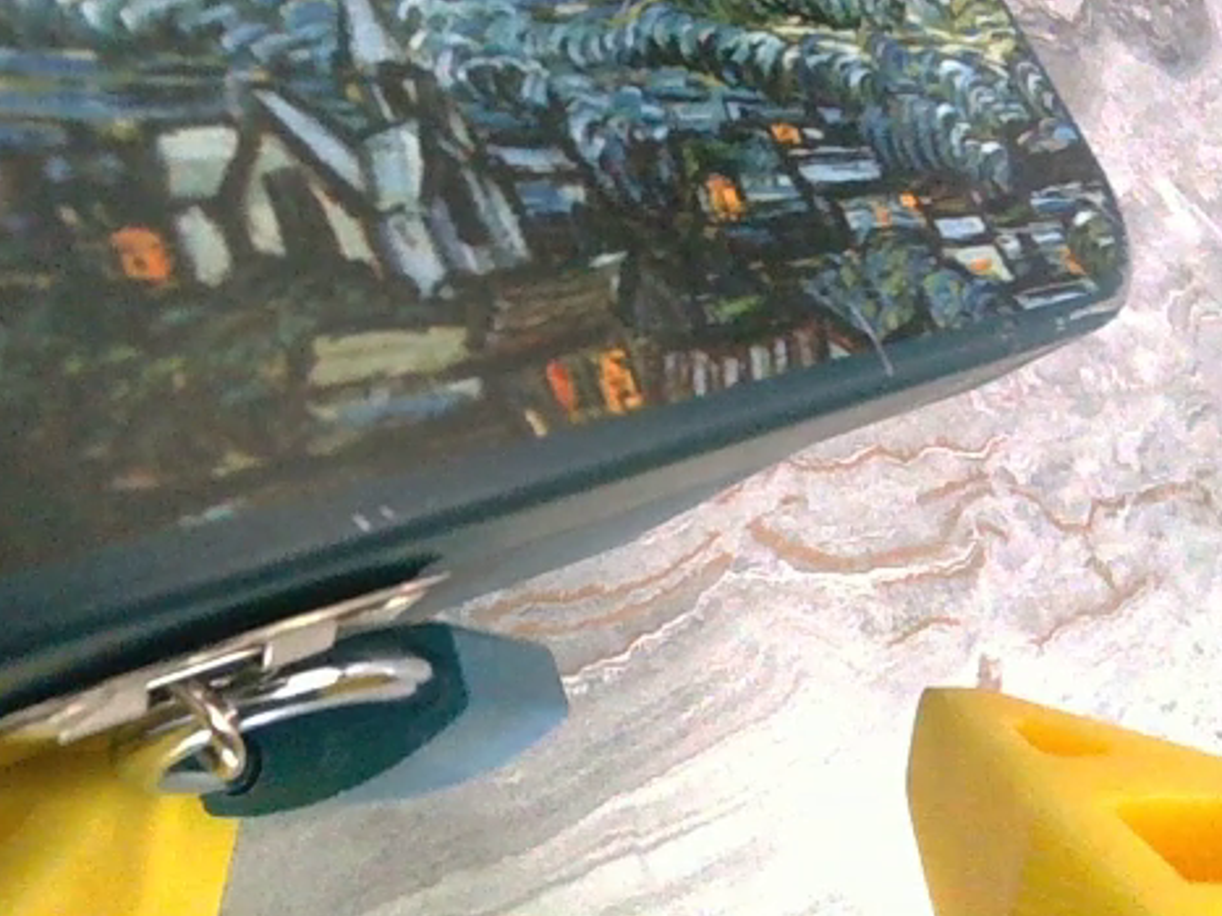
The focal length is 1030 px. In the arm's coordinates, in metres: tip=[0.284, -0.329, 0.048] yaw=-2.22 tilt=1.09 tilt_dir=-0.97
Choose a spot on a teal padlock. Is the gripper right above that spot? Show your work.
Teal padlock: pixel (401, 713)
Spot straight below the gripper: (438, 793)
Error right in the image ≈ -0.022 m
Error up in the image ≈ -0.001 m
Image right, in the arm's axes = (cos(yaw), sin(yaw)) = (cos(-2.22), sin(-2.22)) = (-0.605, -0.797)
Image up, in the arm's axes = (-sin(yaw), cos(yaw)) = (0.797, -0.605)
Move = error right * image right + error up * image up = -0.022 * (-0.605, -0.797) + (-0.001) * (0.797, -0.605) = (0.013, 0.018) m
New position = tip + move = (0.284, -0.329) + (0.013, 0.018) = (0.297, -0.311) m
Distance to move = sqrt(0.013^2 + 0.018^2) = 0.022 m
Lined up (within 0.02 m)? 0.022 >= 0.02, so no
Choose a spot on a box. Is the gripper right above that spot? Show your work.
Box: pixel (495, 124)
Spot straight below the gripper: (438, 793)
Error right in the image ≈ -0.032 m (measured in the arm's xy plane; from this camera angle, the point appears right of the landing spot)
Error up in the image ≈ 0.024 m
Image right, in the arm's axes = (cos(yaw), sin(yaw)) = (cos(-2.22), sin(-2.22)) = (-0.605, -0.797)
Image up, in the arm's axes = (-sin(yaw), cos(yaw)) = (0.797, -0.605)
Move = error right * image right + error up * image up = -0.032 * (-0.605, -0.797) + 0.024 * (0.797, -0.605) = (0.038, 0.011) m
New position = tip + move = (0.284, -0.329) + (0.038, 0.011) = (0.322, -0.318) m
Distance to move = sqrt(0.038^2 + 0.011^2) = 0.040 m
Lined up (within 0.02 m)? 0.040 >= 0.02, so no
